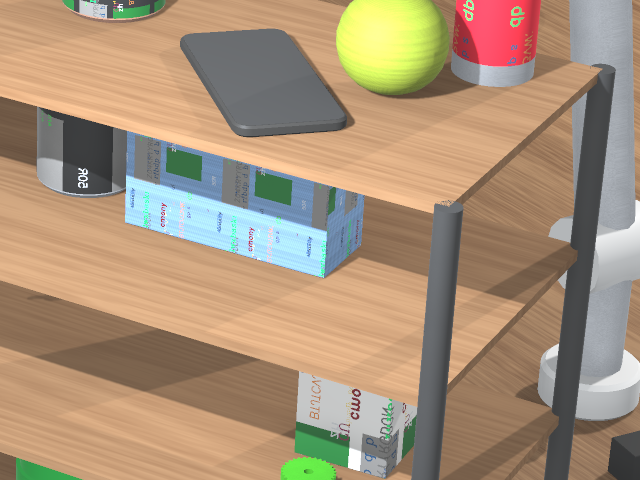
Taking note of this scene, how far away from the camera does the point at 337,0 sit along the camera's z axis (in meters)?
3.030

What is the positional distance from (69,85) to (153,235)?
0.161 metres

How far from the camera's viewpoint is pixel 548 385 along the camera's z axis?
2.203 meters

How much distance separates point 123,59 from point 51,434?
0.283m

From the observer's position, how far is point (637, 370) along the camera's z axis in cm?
220.9

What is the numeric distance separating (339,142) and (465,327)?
16.8cm

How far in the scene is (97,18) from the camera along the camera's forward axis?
1.815 meters

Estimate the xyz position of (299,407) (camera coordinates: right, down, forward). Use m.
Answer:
(-0.015, 0.119, 1.829)

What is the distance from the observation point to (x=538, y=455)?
214.3 centimetres

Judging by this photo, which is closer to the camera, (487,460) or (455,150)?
(455,150)

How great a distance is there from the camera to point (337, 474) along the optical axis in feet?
5.986

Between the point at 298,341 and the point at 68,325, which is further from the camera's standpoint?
the point at 68,325

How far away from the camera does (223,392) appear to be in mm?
1918

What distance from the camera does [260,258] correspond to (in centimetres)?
180.7

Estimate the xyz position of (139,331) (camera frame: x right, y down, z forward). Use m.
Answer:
(-0.139, 0.071, 1.993)

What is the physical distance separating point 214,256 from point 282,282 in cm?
5.9

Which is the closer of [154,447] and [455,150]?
[455,150]
